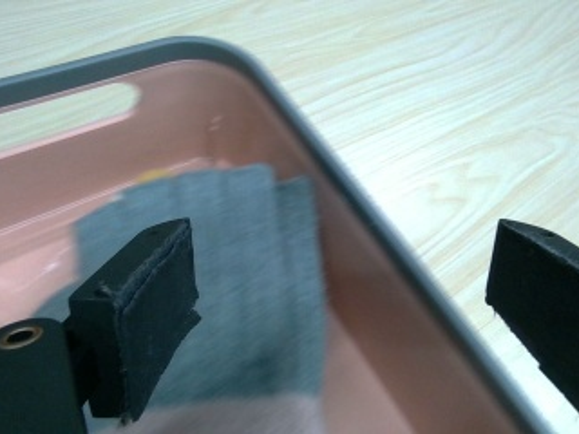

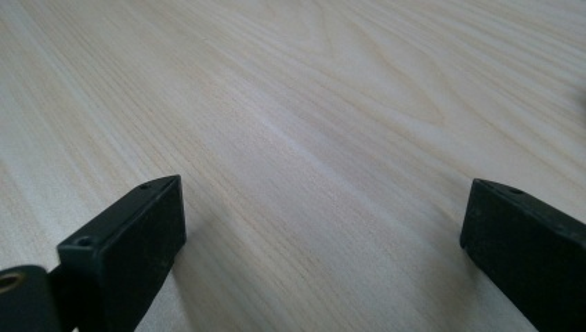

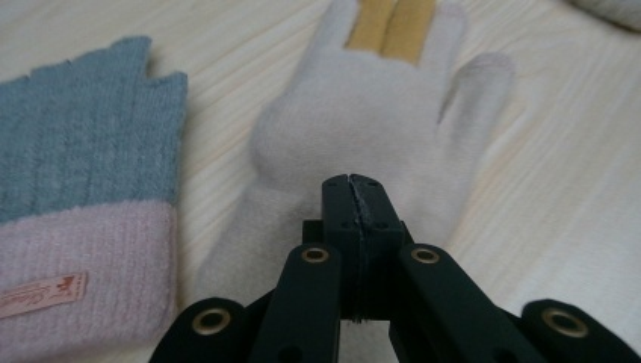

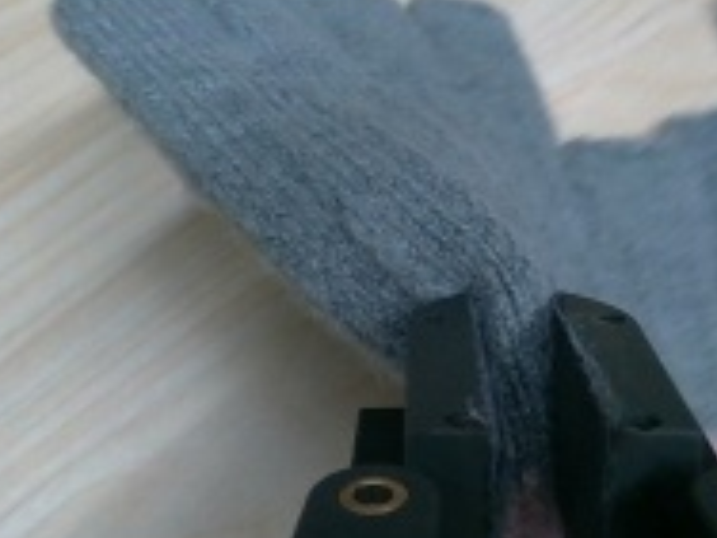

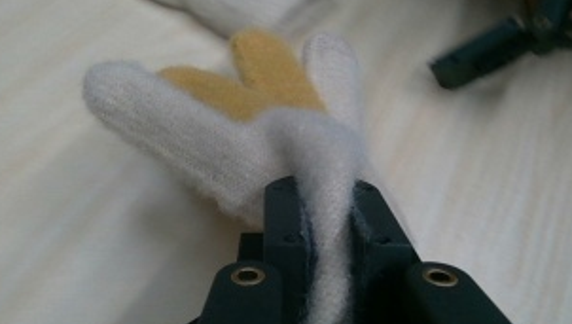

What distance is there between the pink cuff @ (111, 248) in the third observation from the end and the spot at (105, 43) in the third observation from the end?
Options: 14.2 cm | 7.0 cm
14.2 cm
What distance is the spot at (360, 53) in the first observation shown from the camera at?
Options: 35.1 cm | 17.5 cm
35.1 cm
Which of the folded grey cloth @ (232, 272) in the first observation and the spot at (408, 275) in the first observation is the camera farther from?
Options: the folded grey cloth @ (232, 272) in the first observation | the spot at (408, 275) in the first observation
the folded grey cloth @ (232, 272) in the first observation
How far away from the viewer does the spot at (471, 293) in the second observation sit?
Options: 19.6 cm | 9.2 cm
9.2 cm
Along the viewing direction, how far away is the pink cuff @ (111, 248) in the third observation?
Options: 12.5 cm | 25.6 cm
12.5 cm
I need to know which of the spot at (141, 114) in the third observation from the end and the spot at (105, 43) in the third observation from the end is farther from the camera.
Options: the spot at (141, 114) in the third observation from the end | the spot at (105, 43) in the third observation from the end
the spot at (105, 43) in the third observation from the end
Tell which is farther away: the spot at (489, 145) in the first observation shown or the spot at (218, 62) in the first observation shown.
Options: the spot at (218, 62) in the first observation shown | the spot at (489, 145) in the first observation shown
the spot at (489, 145) in the first observation shown
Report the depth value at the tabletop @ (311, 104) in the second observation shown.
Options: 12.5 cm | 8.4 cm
12.5 cm
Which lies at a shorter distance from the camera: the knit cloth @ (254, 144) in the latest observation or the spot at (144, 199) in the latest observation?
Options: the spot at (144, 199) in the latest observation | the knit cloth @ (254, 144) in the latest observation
the knit cloth @ (254, 144) in the latest observation
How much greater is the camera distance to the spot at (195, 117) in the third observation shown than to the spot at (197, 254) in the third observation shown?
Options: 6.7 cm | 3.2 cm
3.2 cm
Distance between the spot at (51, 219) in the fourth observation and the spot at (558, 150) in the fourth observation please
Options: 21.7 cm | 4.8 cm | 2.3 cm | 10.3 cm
10.3 cm
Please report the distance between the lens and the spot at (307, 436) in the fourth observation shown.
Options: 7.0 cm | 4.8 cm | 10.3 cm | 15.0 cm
15.0 cm
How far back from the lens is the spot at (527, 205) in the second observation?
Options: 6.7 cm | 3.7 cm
6.7 cm
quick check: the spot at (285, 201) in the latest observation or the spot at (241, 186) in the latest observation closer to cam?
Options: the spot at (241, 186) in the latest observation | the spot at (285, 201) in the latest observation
the spot at (285, 201) in the latest observation
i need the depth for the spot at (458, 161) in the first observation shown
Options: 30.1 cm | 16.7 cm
30.1 cm
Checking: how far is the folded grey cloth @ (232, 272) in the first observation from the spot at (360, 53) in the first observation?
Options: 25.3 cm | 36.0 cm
25.3 cm
